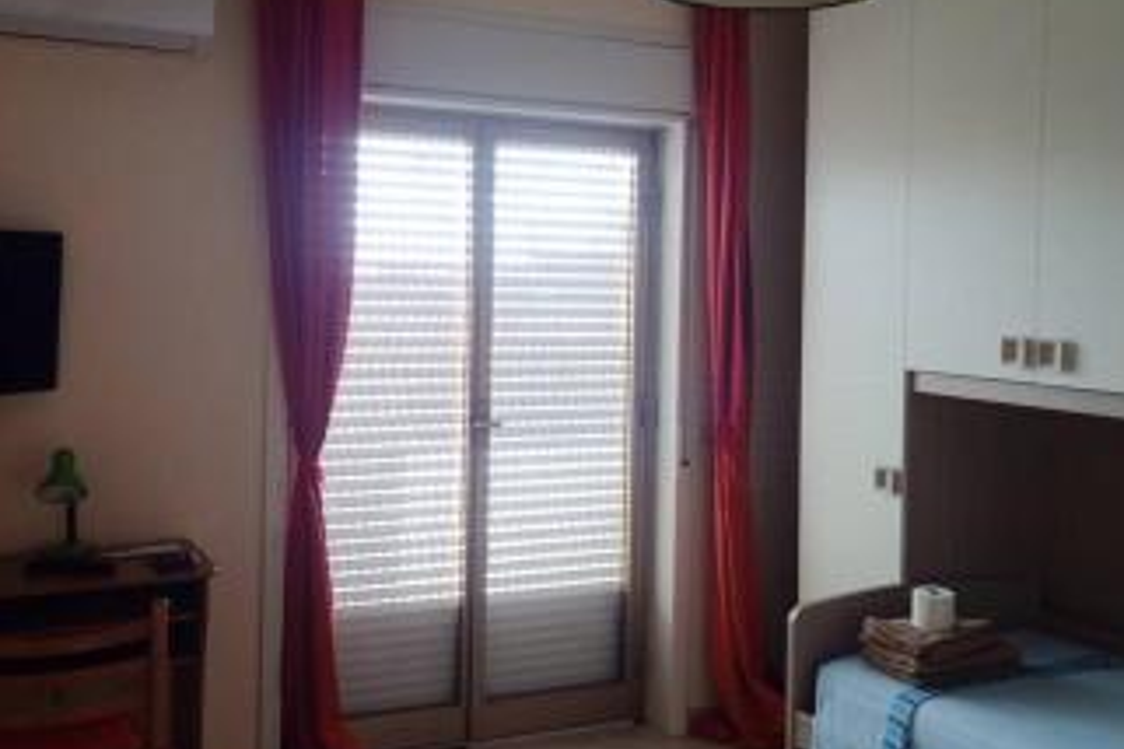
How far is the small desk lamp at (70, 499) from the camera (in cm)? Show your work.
Edge pixels: (64, 446), (68, 572)
Physical size: about 32.3 cm
Size in pixels = sqrt((68 - 64)^2 + (572 - 446)^2) = 126 px
Focal length: about 1280 px
Distance = focal length * physical size / size in pixels = 1280 * 32.3 / 126 = 328.1 cm
